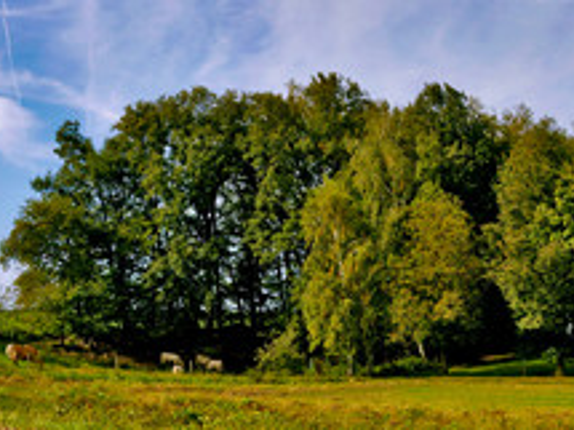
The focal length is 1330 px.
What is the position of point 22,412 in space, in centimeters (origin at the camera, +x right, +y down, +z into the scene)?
(-543, 421, 3026)

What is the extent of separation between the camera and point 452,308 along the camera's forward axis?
5222 cm

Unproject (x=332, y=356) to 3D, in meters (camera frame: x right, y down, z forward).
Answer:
(1.90, 5.72, 54.66)

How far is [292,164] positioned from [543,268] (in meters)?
13.9

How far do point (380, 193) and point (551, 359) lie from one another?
10401 mm

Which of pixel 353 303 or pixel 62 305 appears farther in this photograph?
pixel 62 305

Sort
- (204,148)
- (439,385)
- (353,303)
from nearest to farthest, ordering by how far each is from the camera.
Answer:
(439,385) → (353,303) → (204,148)

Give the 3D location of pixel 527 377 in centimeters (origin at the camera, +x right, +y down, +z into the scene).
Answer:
(934, 642, 5150)

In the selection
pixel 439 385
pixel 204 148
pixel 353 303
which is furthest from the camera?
pixel 204 148

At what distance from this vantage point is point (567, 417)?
1129 inches

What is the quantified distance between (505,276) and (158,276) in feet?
51.8

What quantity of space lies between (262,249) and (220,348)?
6529 millimetres

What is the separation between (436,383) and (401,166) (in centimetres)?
1315

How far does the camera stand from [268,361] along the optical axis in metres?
56.0

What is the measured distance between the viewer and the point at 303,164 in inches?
2448

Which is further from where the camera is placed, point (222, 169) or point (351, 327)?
point (222, 169)

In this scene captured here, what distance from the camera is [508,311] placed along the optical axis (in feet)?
189

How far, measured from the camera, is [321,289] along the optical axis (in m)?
52.4

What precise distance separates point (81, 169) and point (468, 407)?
3410 cm

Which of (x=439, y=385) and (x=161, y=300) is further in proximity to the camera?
(x=161, y=300)

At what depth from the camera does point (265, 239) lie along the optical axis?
2386 inches

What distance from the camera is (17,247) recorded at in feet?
202

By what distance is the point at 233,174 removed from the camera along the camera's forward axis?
204 ft
